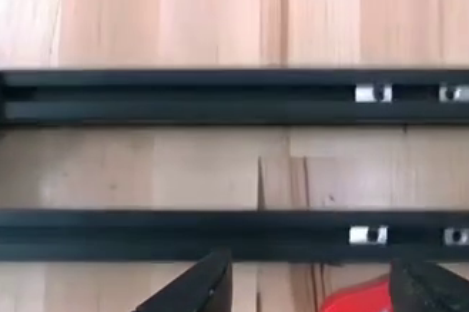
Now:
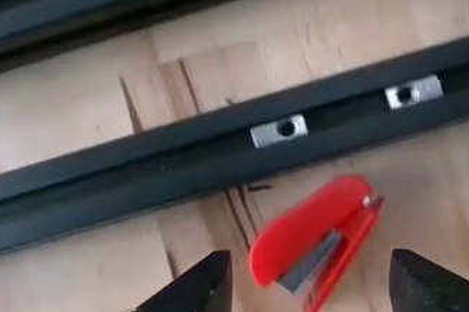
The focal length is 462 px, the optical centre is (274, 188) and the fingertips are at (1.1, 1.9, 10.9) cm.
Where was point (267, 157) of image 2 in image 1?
[353, 250]
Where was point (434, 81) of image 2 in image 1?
out of view
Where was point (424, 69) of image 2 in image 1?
out of view
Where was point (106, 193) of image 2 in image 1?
[225, 241]
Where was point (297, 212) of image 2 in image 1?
[358, 290]
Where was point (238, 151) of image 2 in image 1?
[334, 241]
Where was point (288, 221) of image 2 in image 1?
[351, 295]
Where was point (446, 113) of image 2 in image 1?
out of view
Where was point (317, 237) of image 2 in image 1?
out of view
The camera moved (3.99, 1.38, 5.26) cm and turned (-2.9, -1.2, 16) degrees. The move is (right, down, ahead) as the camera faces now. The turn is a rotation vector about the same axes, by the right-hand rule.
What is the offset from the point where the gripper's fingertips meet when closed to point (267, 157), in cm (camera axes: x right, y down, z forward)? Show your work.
Match in image 1: (353, 250)
Lens distortion: small
Corrected for the turn = (353, 250) rotated by (2.9, 1.2, -16) degrees = (373, 201)
Parallax in x = 373 − 267 = 106 px
Pixels from centre = 373 − 274 = 99 px
Depth = (focal length × move right − pixels from centre × move ahead) / parallax = (462 × 3.99 − 99 × 5.26) / 106 = (1843.38 − 520.74) / 106 = 1322.64 / 106 = 12.5 cm
Right of the camera = (x − centre x) × depth / focal length = (267 − 274) × 12.5 / 462 = -0.2 cm
Down from the camera = (y − centre y) × depth / focal length = (157 − 188) × 12.5 / 462 = -0.8 cm
Offset = (right, down, depth) − fingertips = (-0.2, -0.8, 12.5) − (1.1, 1.9, 10.9) = (-1.3, -2.7, 1.6) cm
If I closed now, would that point be between the fingertips? no
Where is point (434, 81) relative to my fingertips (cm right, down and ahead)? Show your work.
Match in image 1: out of view, so can't triangulate
Depth by eye ≈ 11.9 cm
Right of the camera = (x − centre x) × depth / focal length = (434 − 274) × 11.9 / 462 = 4.1 cm
Down from the camera = (y − centre y) × depth / focal length = (81 − 188) × 11.9 / 462 = -2.8 cm
Offset = (right, down, depth) − fingertips = (4.1, -2.8, 11.9) − (1.1, 1.9, 10.9) = (3.0, -4.7, 1.0) cm
If I closed now, would that point be between the fingertips? no
